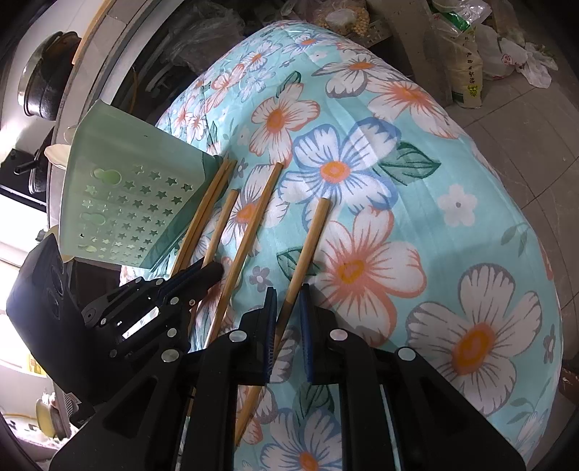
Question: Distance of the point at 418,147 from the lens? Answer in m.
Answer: The estimated depth of the point at 418,147 from the camera is 0.086 meters.

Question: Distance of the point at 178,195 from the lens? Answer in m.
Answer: The estimated depth of the point at 178,195 from the camera is 0.180 meters.

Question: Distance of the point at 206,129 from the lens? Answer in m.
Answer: The estimated depth of the point at 206,129 from the camera is 0.229 meters.

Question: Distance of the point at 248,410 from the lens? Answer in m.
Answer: The estimated depth of the point at 248,410 from the camera is 0.114 meters.

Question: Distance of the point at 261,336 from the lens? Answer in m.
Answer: The estimated depth of the point at 261,336 from the camera is 0.082 meters.

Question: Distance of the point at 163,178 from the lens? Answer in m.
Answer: The estimated depth of the point at 163,178 from the camera is 0.157 meters.

